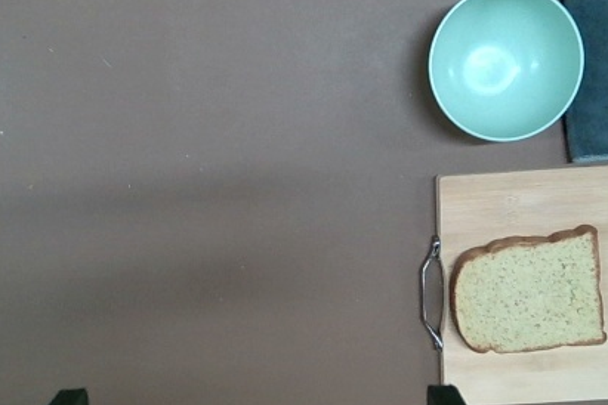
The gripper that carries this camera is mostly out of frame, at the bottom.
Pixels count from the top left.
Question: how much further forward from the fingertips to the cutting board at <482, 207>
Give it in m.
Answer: That'd be 0.384 m.

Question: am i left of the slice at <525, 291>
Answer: Yep

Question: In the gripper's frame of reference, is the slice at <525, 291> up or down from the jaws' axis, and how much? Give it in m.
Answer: The up/down offset of the slice at <525, 291> from the tool axis, in gripper coordinates, is 0.085 m down.

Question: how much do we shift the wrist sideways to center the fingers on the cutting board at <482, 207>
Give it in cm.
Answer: 19.2 cm right to line up with the cutting board at <482, 207>.

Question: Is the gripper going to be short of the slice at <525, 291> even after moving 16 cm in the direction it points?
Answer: Yep

